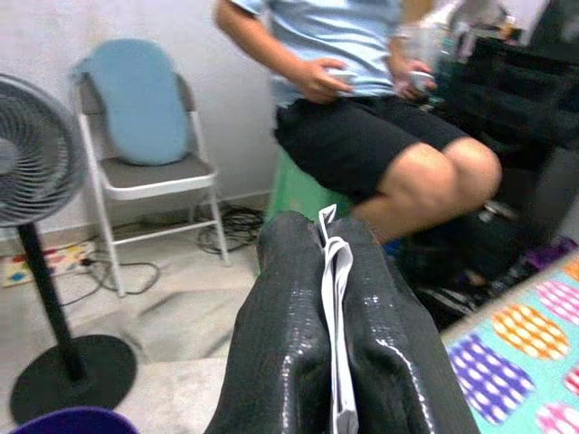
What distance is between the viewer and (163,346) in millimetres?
1070

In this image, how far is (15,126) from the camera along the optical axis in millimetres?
609

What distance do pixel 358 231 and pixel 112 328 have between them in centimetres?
121.3

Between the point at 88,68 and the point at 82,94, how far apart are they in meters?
0.088

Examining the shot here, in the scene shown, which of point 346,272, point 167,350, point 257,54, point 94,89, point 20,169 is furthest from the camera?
point 94,89

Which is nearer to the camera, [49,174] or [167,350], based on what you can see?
[49,174]

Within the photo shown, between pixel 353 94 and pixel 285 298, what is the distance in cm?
92.2

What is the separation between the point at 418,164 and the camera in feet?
2.377

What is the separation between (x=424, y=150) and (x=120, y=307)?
3.357ft

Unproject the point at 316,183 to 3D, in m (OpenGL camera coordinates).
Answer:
(0.072, 0.081, -0.994)

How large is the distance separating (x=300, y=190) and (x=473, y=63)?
66.1 centimetres

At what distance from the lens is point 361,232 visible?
0.272 ft

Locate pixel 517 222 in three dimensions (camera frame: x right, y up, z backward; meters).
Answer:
(0.663, -0.025, -1.069)

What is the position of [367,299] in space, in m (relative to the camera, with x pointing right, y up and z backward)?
(0.013, -0.015, -0.063)

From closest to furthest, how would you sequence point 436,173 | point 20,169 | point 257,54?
point 20,169
point 436,173
point 257,54

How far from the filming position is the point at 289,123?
3.015ft

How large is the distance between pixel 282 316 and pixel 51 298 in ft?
3.110

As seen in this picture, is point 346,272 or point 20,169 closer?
point 346,272

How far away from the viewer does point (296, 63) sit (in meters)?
0.855

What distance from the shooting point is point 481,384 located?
1.779ft

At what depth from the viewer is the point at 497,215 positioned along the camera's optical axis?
111.3 cm

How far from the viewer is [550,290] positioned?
0.762 meters
